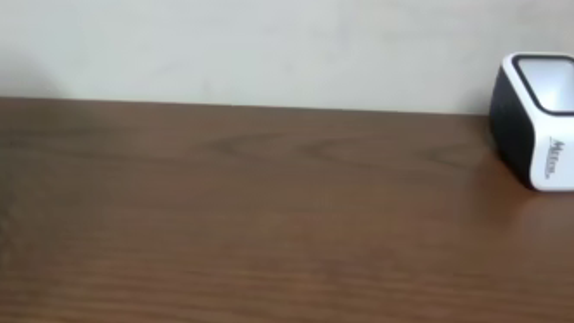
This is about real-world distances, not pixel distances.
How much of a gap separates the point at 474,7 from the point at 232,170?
297 millimetres

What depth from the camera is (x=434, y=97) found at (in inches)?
24.14

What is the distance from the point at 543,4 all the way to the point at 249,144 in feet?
1.079

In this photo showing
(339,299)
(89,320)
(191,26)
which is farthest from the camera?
(191,26)

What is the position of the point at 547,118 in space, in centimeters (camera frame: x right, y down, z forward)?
(21.2, -3.5, 45.7)

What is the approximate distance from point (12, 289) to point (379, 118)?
39.2cm

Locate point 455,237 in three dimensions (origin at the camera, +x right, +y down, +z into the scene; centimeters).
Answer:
(12.6, 5.7, 41.6)

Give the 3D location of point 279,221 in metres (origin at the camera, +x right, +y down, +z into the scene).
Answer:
(-0.006, 0.046, 0.423)

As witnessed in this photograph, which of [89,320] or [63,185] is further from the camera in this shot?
[63,185]

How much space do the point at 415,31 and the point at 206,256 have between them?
335 mm

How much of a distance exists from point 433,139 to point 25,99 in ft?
1.392

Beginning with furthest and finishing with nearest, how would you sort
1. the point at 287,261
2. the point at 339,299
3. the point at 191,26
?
the point at 191,26 > the point at 287,261 > the point at 339,299

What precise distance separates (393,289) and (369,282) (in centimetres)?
1.6

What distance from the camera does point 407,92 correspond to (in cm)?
61.0

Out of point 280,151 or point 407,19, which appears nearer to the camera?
point 280,151

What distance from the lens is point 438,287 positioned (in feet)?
1.198

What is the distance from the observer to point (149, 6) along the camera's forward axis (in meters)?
0.556

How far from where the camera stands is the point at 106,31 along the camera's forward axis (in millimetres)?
567

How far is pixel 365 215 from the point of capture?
1.429 ft

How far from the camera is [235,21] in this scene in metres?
0.567

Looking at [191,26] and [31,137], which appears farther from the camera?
[191,26]

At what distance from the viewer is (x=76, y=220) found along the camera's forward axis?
41.2 cm

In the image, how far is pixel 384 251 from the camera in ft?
1.301
